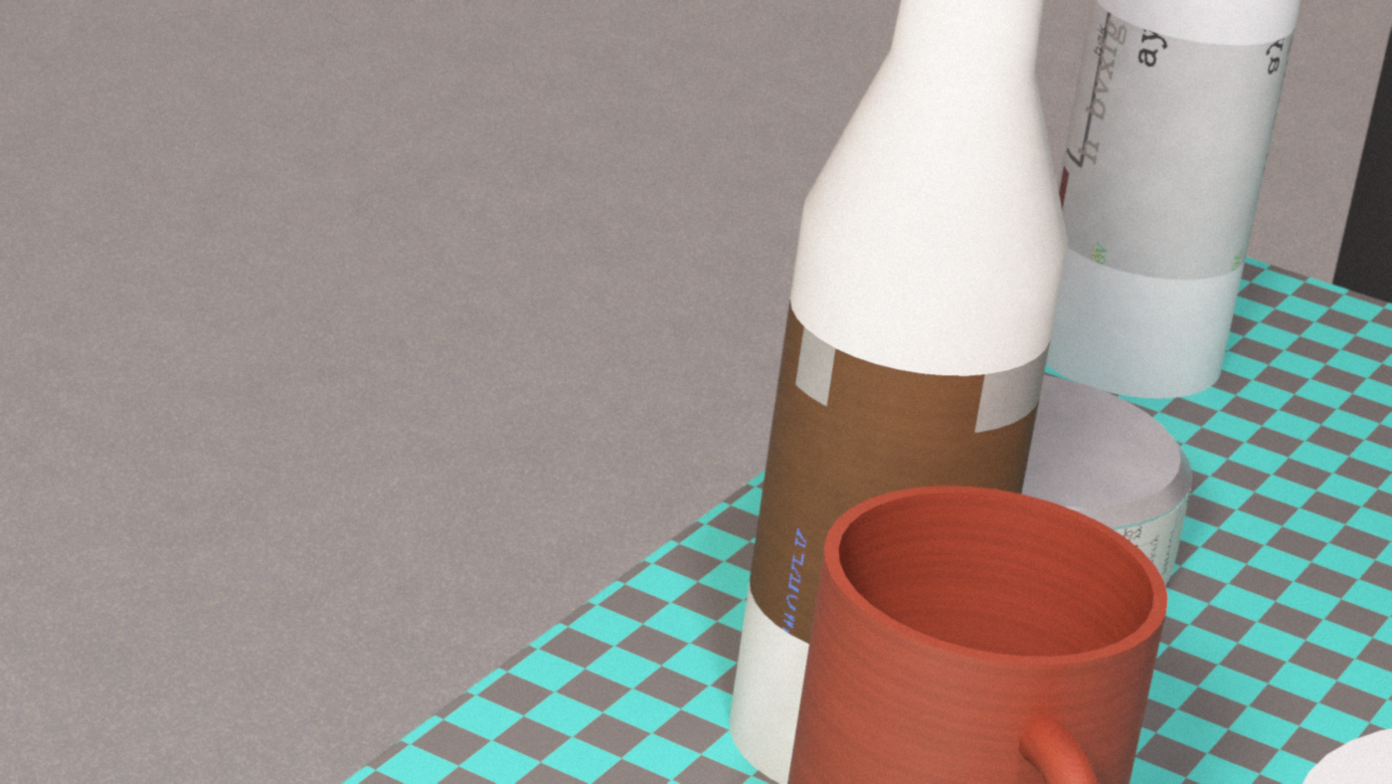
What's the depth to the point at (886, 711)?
From where the picture was taken, the point at (886, 711) is about 64.3 cm away.
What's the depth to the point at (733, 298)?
From where the picture was taken, the point at (733, 298) is about 315.6 cm away.
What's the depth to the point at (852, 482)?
From where the picture was taken, the point at (852, 482) is about 71.1 cm away.
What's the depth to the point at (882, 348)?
From where the picture was taken, the point at (882, 348) is about 69.5 cm away.
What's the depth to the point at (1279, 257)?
From where the picture was taken, the point at (1279, 257) is about 341.2 cm away.
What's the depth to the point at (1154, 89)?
From where the picture was taken, the point at (1154, 89) is about 91.8 cm away.
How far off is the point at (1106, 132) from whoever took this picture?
Along the camera's viewing axis, the point at (1106, 132) is 93.2 cm out.
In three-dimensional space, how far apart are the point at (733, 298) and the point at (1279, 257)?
Measured point to point, the point at (733, 298) and the point at (1279, 257) are 64.7 cm apart.
